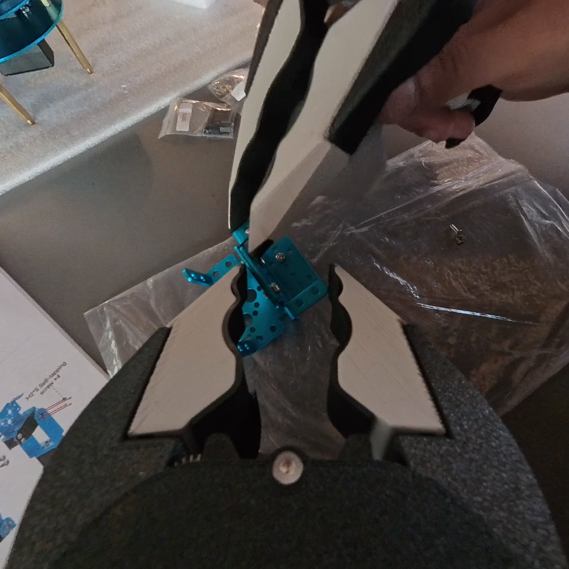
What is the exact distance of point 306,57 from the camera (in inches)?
4.55

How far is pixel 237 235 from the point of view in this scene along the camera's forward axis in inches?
5.86

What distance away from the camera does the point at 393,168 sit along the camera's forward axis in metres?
0.206

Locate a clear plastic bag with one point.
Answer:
(457, 284)

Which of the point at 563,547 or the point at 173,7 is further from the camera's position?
the point at 173,7

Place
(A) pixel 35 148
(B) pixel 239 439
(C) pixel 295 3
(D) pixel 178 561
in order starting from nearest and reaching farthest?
(D) pixel 178 561, (C) pixel 295 3, (B) pixel 239 439, (A) pixel 35 148

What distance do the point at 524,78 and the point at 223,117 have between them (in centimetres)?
19.4

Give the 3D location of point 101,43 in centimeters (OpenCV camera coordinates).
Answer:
(-17.2, -22.7, 26.8)

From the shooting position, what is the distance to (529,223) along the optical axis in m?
0.184

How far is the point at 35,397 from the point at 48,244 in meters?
0.101

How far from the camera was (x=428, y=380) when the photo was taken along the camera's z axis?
7.1 cm

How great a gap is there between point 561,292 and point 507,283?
0.107ft

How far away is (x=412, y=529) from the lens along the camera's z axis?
0.042 meters

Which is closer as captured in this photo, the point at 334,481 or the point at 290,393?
the point at 334,481

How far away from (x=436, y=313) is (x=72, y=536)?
0.178 metres

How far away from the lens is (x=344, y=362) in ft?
0.254

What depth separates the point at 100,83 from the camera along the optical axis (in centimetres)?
24.7

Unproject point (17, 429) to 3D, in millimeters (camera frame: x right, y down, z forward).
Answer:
(-143, 79, 147)
